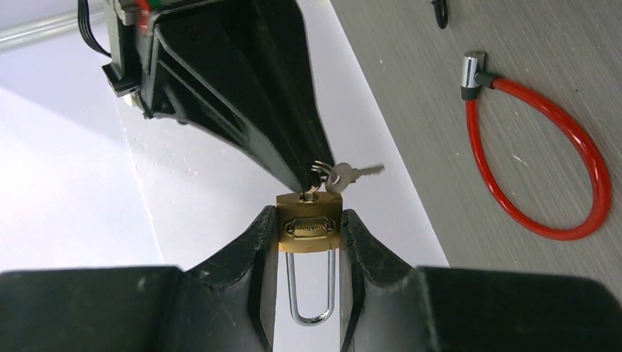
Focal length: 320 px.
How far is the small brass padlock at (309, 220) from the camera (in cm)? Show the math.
True size ~ 2.5 cm
Edges: (309, 193), (309, 252)
Size in pixels = 252 - 193 = 59 px
Distance from the camera = focal length * true size / size in pixels = 320 * 2.5 / 59 = 13.6 cm
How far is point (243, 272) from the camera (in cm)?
7.3
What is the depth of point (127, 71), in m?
0.161
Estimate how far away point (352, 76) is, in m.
0.787
